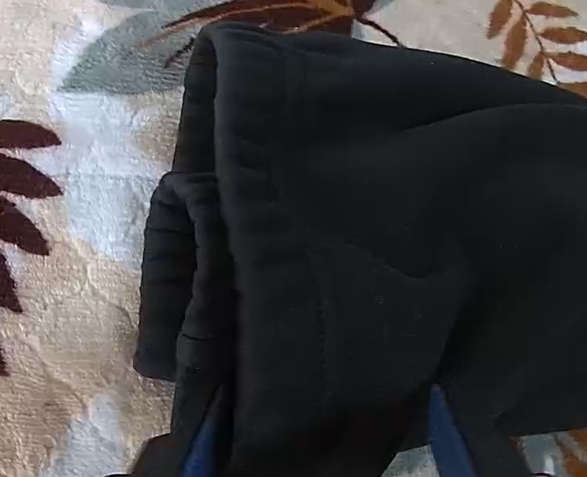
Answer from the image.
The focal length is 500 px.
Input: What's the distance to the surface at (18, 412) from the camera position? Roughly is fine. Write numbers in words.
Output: Twelve centimetres
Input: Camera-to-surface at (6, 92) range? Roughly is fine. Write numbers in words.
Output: Fifteen centimetres
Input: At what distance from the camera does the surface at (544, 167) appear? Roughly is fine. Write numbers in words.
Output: Fifteen centimetres
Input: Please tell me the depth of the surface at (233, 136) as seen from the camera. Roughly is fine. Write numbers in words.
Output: Thirteen centimetres
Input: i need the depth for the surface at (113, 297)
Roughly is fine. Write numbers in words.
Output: Fourteen centimetres
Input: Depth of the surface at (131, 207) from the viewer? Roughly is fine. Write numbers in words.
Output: Fifteen centimetres
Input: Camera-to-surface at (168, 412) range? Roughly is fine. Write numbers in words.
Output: Fourteen centimetres
